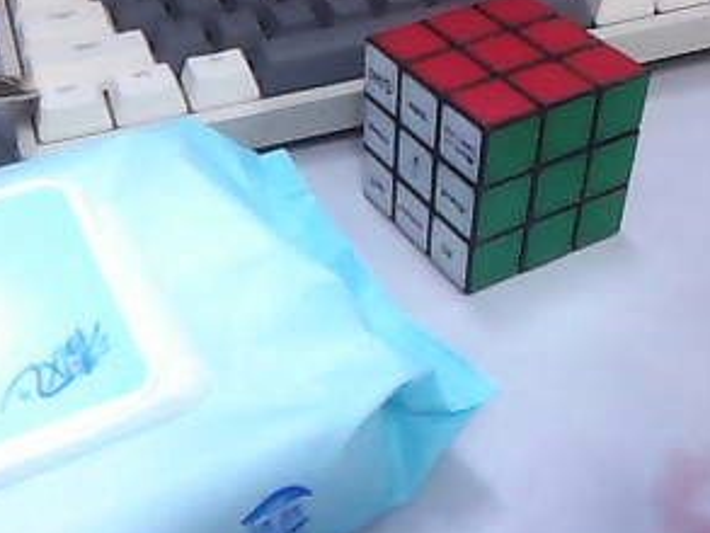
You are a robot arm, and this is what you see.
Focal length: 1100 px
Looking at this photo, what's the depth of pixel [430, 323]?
30.5 centimetres, roughly.
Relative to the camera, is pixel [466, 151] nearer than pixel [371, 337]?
No.
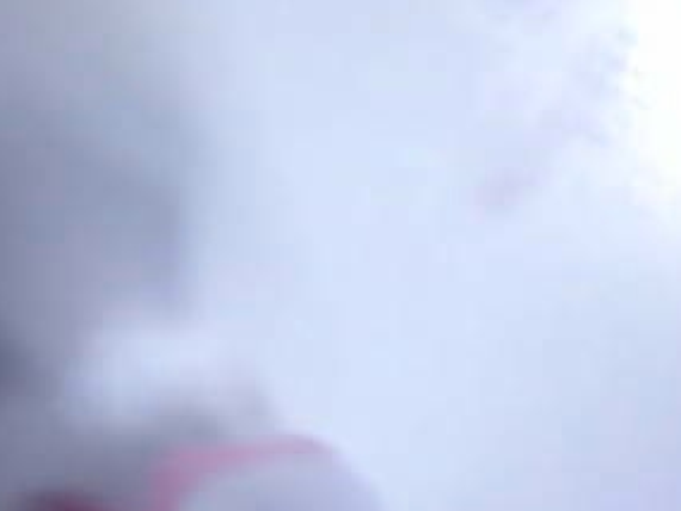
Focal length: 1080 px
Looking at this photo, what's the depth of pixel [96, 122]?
11.0 centimetres, roughly.
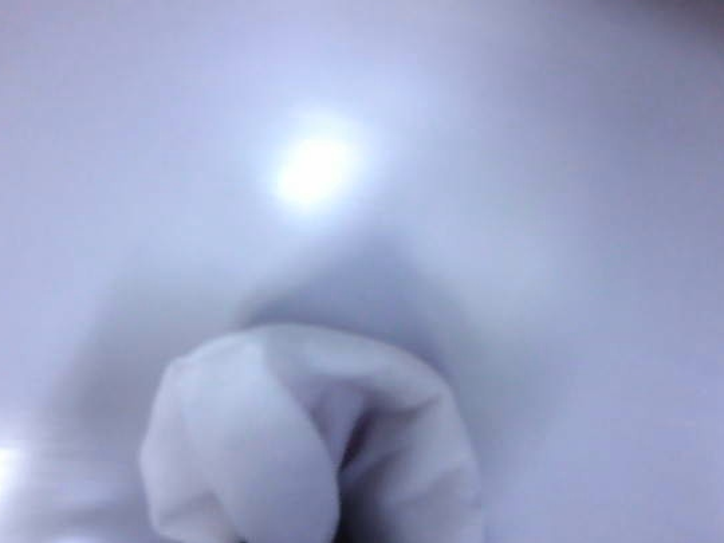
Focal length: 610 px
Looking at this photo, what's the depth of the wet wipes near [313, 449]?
10.3 centimetres, roughly.
